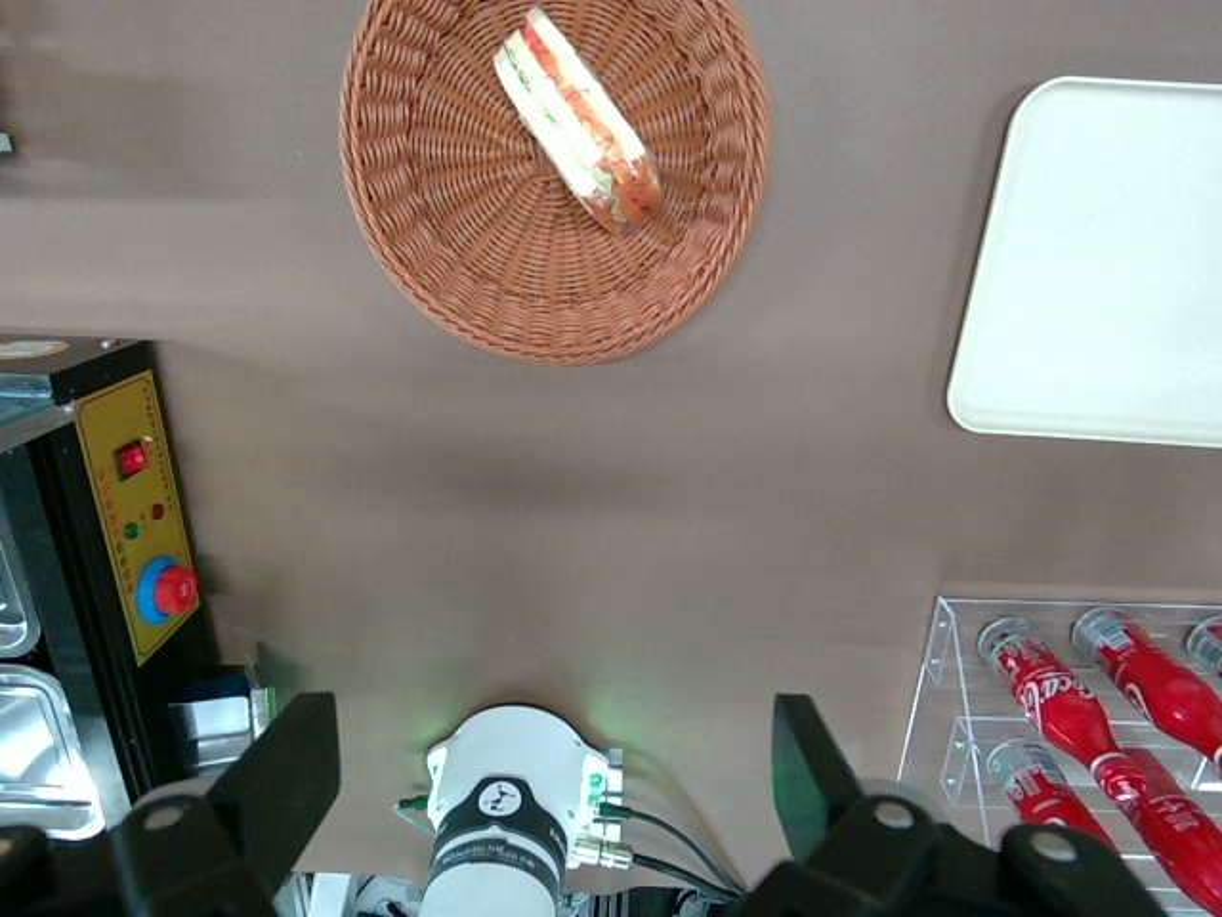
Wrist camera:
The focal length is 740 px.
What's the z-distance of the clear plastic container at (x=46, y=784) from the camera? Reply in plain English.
The clear plastic container at (x=46, y=784) sits 650 mm from the camera.
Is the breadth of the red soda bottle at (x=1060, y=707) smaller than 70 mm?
Yes
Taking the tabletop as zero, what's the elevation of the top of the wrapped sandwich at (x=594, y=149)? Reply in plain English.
Measured up from the tabletop, the highest point of the wrapped sandwich at (x=594, y=149) is at 124 mm.
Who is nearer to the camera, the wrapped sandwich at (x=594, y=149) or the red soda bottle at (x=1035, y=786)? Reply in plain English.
In the comparison between the wrapped sandwich at (x=594, y=149) and the red soda bottle at (x=1035, y=786), the closer to the camera is the wrapped sandwich.
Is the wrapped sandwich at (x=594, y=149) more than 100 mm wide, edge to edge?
No
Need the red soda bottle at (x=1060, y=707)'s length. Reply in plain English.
Physically, the red soda bottle at (x=1060, y=707) is about 145 mm in length.
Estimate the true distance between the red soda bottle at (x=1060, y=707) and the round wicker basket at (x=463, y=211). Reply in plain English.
The estimated distance from the round wicker basket at (x=463, y=211) to the red soda bottle at (x=1060, y=707) is 616 mm.
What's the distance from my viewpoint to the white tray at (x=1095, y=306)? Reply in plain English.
Along the camera's viewing axis, the white tray at (x=1095, y=306) is 581 mm out.
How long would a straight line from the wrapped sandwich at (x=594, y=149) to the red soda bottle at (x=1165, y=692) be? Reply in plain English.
The Euclidean distance from the wrapped sandwich at (x=594, y=149) to the red soda bottle at (x=1165, y=692) measures 601 mm.
